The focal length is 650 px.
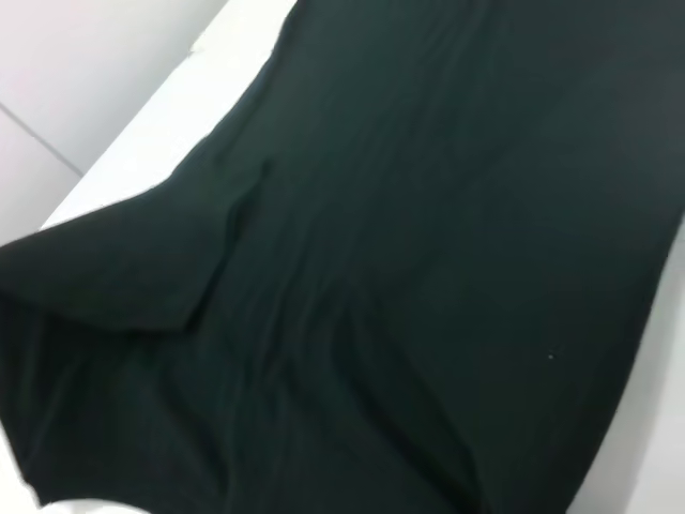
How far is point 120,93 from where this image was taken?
3.105 feet

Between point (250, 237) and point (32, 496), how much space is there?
0.224 meters

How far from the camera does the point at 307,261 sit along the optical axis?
41.2 cm

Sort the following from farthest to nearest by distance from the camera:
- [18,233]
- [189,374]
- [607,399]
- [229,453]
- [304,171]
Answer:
[18,233]
[304,171]
[189,374]
[229,453]
[607,399]

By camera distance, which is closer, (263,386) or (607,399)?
(607,399)

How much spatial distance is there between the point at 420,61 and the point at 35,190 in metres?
0.637

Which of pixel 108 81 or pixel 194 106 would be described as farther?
pixel 108 81

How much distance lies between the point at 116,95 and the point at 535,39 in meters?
0.704

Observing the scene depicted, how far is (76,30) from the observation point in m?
0.896

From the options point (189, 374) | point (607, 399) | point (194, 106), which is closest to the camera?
point (607, 399)

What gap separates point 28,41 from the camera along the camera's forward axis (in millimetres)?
862

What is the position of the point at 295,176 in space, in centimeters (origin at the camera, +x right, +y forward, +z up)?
(-4.1, 49.9, 6.4)

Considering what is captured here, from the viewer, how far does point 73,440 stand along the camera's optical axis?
446mm

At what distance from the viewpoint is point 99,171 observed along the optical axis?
32.15 inches

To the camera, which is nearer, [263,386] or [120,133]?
[263,386]

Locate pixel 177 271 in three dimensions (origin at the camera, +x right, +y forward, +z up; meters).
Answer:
(-0.131, 0.495, -0.010)

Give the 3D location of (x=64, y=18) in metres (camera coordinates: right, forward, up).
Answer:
(-0.384, 0.885, 0.325)

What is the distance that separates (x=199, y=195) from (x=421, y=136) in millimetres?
223

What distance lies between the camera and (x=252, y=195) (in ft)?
1.695

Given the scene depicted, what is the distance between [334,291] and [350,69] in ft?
0.847

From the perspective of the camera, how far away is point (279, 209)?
1.579ft

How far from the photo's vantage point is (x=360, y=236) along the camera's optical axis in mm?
394

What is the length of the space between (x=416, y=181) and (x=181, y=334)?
19.4 centimetres
